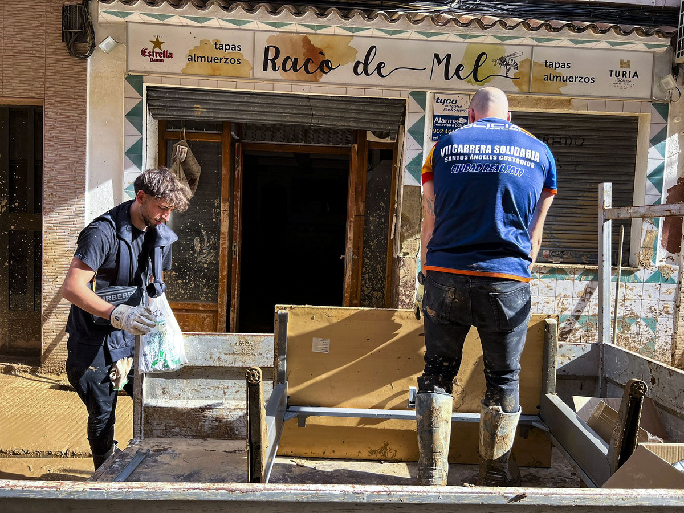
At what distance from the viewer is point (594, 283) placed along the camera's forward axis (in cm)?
635

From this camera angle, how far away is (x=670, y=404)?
9.02 ft

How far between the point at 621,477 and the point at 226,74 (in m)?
5.64

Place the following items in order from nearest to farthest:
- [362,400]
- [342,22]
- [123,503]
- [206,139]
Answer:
[123,503]
[362,400]
[342,22]
[206,139]

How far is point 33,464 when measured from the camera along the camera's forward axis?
427 cm

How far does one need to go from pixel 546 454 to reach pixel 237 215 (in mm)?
5052

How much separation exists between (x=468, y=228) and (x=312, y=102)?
443 cm

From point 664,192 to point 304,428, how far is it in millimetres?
5674

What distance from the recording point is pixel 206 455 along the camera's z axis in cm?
288

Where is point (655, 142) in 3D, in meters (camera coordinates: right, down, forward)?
(3.84, -1.40, 6.32)

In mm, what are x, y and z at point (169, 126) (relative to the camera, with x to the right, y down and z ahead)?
(-2205, -1666, 6598)

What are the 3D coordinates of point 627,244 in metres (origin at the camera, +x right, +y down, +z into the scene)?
(3.66, -0.15, 6.61)

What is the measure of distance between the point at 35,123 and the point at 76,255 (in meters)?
4.42

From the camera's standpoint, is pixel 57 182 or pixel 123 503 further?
pixel 57 182

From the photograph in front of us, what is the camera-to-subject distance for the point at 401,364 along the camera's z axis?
9.79 ft

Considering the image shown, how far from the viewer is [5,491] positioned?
4.84 feet

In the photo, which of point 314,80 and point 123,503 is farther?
point 314,80

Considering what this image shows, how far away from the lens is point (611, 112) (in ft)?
20.8

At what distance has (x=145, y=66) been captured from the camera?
236 inches

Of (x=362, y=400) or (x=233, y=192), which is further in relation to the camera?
(x=233, y=192)

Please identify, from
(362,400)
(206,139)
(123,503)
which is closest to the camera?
(123,503)

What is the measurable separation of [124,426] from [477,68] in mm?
5477

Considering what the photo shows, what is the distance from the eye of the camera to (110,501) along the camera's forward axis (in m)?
1.53
